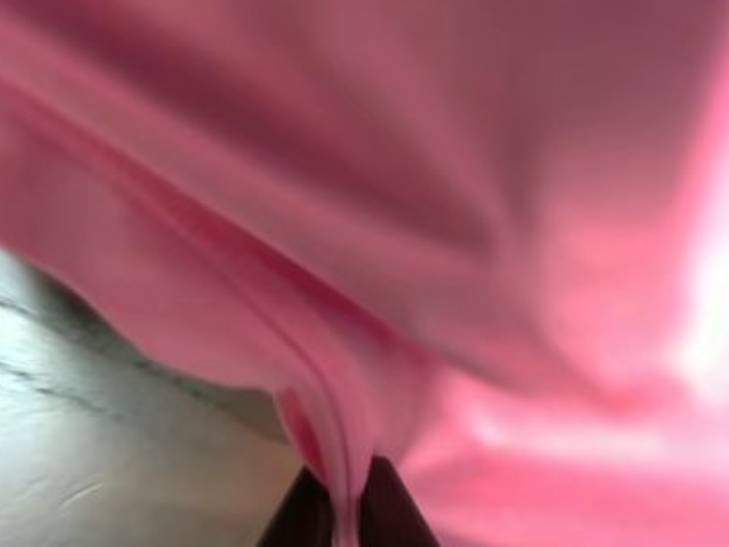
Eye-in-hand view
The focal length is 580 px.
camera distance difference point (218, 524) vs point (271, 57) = 2.3 centimeters.
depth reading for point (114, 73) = 8.3 centimeters.
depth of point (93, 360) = 8.9 centimeters.
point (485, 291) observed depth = 11.7 centimeters.
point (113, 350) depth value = 9.0 centimeters.
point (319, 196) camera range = 10.1 centimeters.
